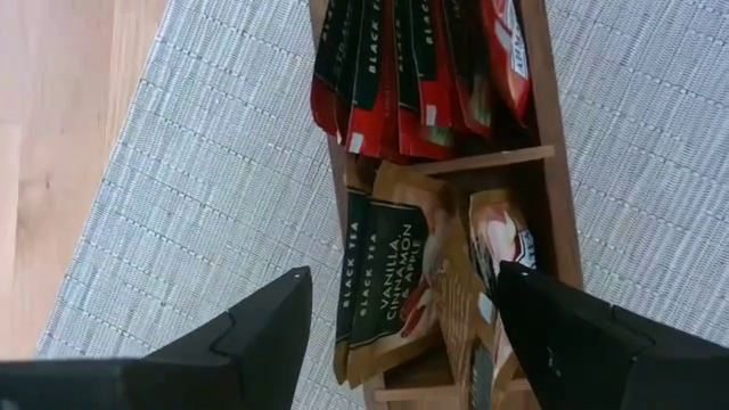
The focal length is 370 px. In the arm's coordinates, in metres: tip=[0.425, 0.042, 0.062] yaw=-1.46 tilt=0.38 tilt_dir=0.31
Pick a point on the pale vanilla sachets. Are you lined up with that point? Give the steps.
Pale vanilla sachets: at (382, 279)
Going straight down, the gripper lands at: (401, 273)
Gap right in the image ≈ -0.006 m
Gap up in the image ≈ -0.001 m
Image right, in the arm's axes = (cos(yaw), sin(yaw)) = (cos(-1.46), sin(-1.46)) = (0.111, -0.994)
Image up, in the arm's axes = (-sin(yaw), cos(yaw)) = (0.994, 0.111)
Move = gap right × image right + gap up × image up = -0.006 × (0.111, -0.994) + (-0.001) × (0.994, 0.111) = (-0.002, 0.006) m
Target = tip + move = (0.425, 0.042) + (-0.002, 0.006) = (0.423, 0.048) m
Length of the move = √((-0.002)² + 0.006²) = 0.006 m
Lined up (within 0.02 m)? 0.006 < 0.02, so yes
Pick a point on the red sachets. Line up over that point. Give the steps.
Red sachets: at (399, 80)
Going straight down, the gripper lands at: (401, 273)
Gap right in the image ≈ -0.001 m
Gap up in the image ≈ 0.052 m
Image right, in the arm's axes = (cos(yaw), sin(yaw)) = (cos(-1.46), sin(-1.46)) = (0.111, -0.994)
Image up, in the arm's axes = (-sin(yaw), cos(yaw)) = (0.994, 0.111)
Move = gap right × image right + gap up × image up = -0.001 × (0.111, -0.994) + 0.052 × (0.994, 0.111) = (0.052, 0.007) m
Target = tip + move = (0.425, 0.042) + (0.052, 0.007) = (0.477, 0.049) m
Length of the move = √(0.052² + 0.007²) = 0.052 m
Already lined up (within 0.02 m)? 0.052 ≥ 0.02, so no
